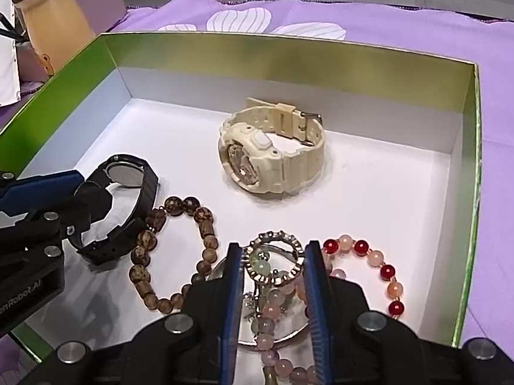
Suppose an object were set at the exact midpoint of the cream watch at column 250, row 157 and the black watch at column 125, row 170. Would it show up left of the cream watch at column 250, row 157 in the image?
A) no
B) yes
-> B)
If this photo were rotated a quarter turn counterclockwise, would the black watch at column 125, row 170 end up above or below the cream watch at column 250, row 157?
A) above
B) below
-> B)
